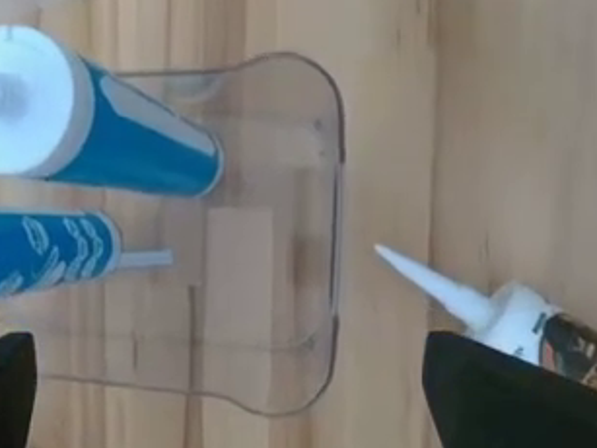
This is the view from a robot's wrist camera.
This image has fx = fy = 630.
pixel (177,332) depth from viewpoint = 407 mm
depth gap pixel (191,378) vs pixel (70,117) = 218 mm
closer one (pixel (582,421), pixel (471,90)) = pixel (582,421)
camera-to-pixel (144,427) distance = 408 mm
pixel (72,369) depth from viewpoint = 414 mm
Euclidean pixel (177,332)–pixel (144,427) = 70 mm
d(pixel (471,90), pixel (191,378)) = 244 mm
